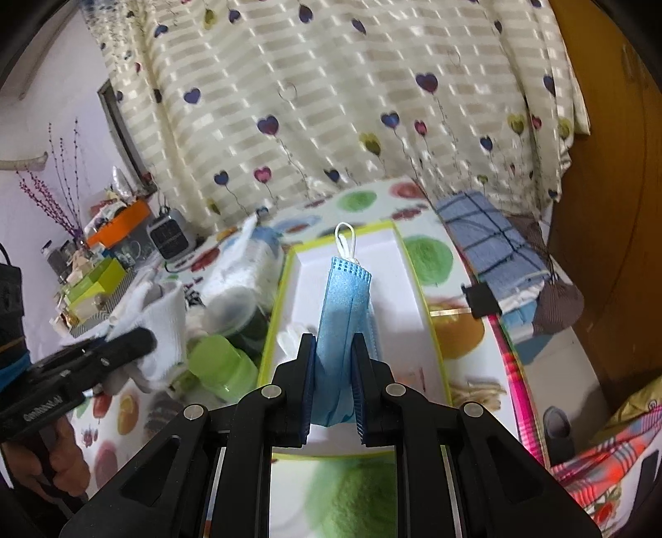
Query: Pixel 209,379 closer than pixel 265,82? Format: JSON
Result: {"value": true}
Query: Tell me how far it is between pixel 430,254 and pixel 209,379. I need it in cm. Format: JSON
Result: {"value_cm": 29.0}
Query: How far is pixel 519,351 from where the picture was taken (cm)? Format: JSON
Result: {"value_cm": 56.2}
